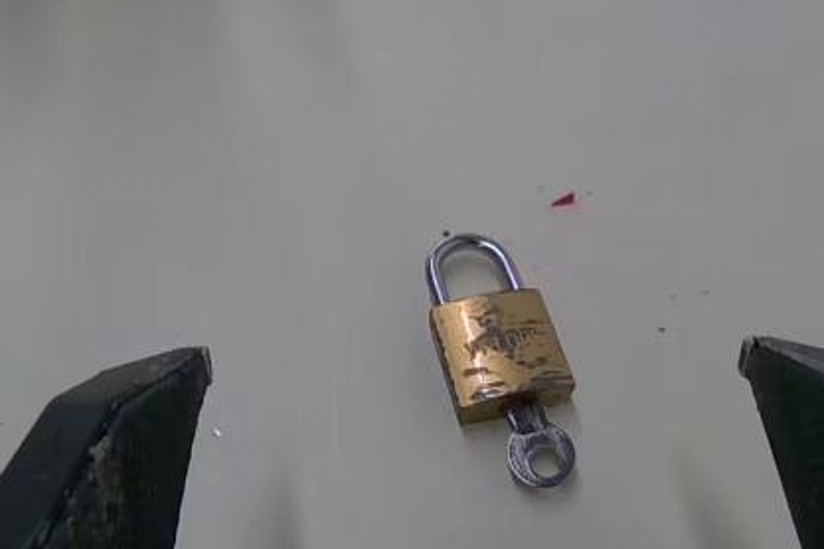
How far should the jaws open to grab the padlock?
Answer: about 2.4 centimeters
Let me know the depth of the padlock.
Answer: about 15.2 centimeters
